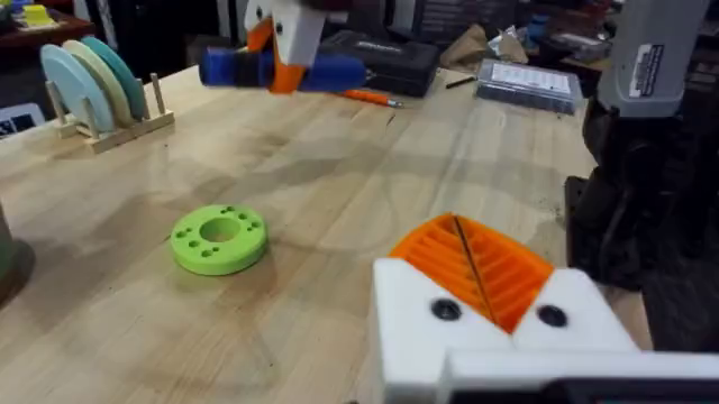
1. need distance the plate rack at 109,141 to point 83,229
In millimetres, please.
I'd say 171 mm.
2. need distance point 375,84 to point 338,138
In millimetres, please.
I'd say 223 mm.
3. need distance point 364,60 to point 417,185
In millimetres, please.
I'd say 343 mm.
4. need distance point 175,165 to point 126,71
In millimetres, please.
I'd say 137 mm.
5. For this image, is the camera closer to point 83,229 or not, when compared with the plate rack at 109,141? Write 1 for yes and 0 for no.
1
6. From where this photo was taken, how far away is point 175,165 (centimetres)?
Estimated at 51.5 cm.
